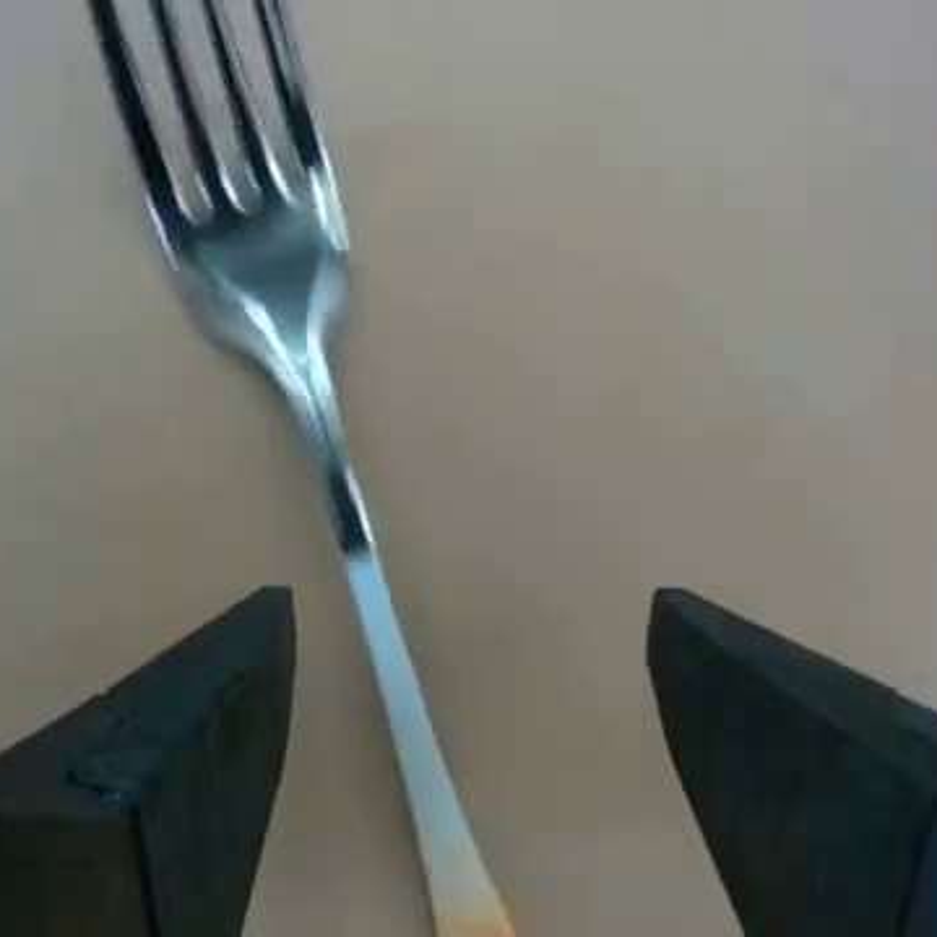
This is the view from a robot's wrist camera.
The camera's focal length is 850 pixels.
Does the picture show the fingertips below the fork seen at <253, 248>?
Yes.
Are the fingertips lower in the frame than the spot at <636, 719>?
No.
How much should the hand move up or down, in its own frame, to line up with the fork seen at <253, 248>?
Shift 4 cm up.
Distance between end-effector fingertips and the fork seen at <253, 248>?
Around 6 cm to the fork seen at <253, 248>.
